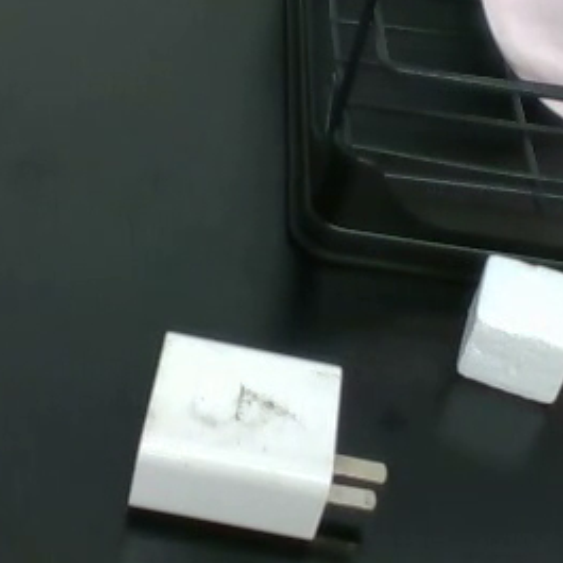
> Which is smaller in real life, the small white cube at (519, 345) or the white charger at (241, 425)?
small white cube
> Which way does the small white cube at (519, 345) need to move, left or right, to be horizontally centred in the photo?
left
> The small white cube at (519, 345) stays put; if you carried the white charger there, would you move it right or left across the image?
right
